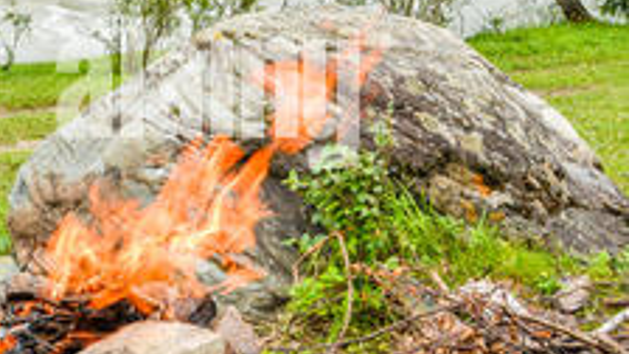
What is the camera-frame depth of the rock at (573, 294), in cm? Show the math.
Opposite edges: (554, 294), (591, 294)
Actual size parallel to the image plane ≈ 16.1 cm
Size in the image = 591 - 554 = 37 px
Focal length ≈ 880 px
Distance = focal length * actual size / size in the image = 880 * 16.1 / 37 = 382.9 cm
